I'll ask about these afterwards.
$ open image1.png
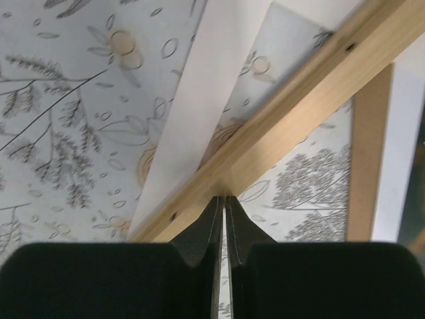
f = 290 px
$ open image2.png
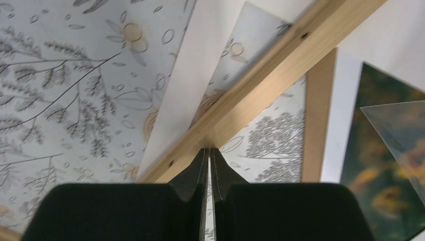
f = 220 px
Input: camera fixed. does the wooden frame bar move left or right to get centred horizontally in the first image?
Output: left
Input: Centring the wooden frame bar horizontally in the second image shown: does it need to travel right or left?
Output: left
